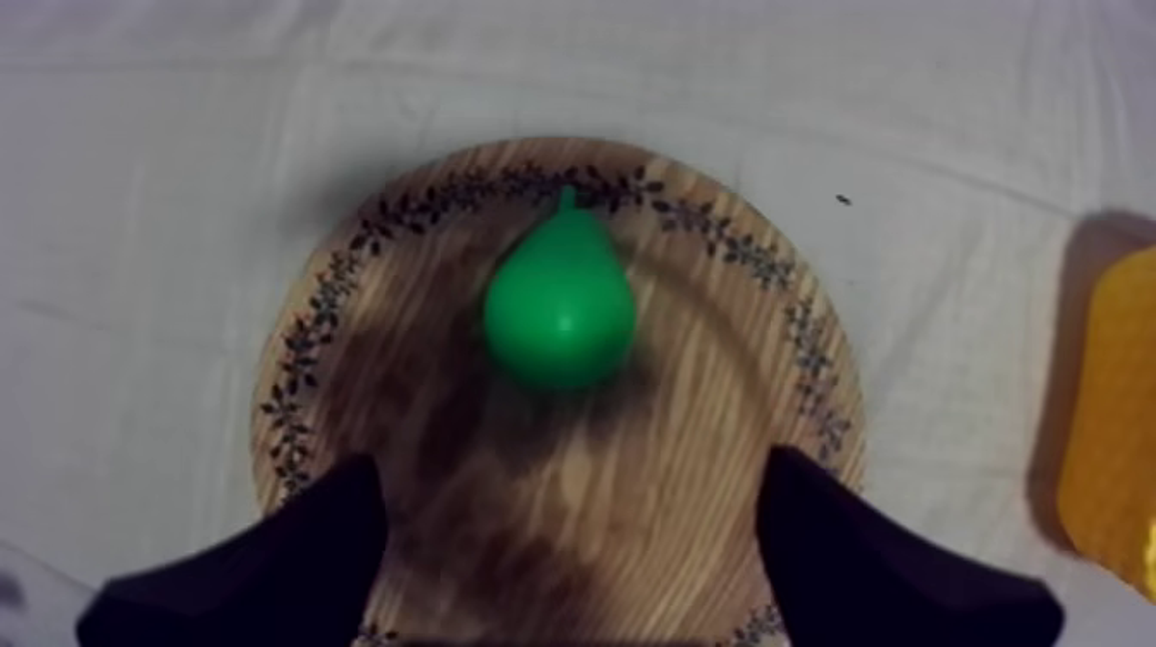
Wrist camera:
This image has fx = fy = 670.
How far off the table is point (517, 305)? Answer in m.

0.059 m

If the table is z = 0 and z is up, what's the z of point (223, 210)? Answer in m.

0.000 m

